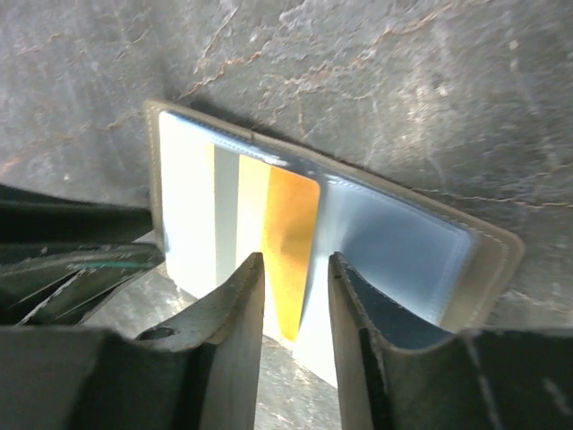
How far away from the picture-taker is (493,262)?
0.119 m

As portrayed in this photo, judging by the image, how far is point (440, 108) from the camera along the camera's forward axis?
0.113 metres

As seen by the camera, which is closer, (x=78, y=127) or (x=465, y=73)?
(x=465, y=73)

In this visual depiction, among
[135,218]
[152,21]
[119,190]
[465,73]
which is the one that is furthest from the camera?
[119,190]

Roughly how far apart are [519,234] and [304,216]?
75 mm

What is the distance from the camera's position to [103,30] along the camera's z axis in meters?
0.197

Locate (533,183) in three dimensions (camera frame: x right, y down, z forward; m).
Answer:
(0.069, -0.009, 0.105)

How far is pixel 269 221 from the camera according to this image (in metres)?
0.166

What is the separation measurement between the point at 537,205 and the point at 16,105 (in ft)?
1.110

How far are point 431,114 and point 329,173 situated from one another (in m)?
0.042

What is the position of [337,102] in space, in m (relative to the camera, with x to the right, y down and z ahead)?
(0.017, -0.039, 0.132)

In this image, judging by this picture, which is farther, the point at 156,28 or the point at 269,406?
the point at 269,406

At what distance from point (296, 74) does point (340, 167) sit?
0.036 meters

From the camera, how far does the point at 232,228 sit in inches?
7.14

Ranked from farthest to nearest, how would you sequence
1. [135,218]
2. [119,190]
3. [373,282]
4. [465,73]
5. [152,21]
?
[119,190], [135,218], [152,21], [373,282], [465,73]

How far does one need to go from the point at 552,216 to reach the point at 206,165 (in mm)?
133

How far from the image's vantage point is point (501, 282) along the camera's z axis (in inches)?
4.71

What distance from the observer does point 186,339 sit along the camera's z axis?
70 mm

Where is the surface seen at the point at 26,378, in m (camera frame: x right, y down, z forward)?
(-0.022, 0.014, 0.033)

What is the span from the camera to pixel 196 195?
7.37 inches

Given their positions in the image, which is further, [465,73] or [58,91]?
[58,91]

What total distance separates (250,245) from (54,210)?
0.099m

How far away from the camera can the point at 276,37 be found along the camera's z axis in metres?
0.138
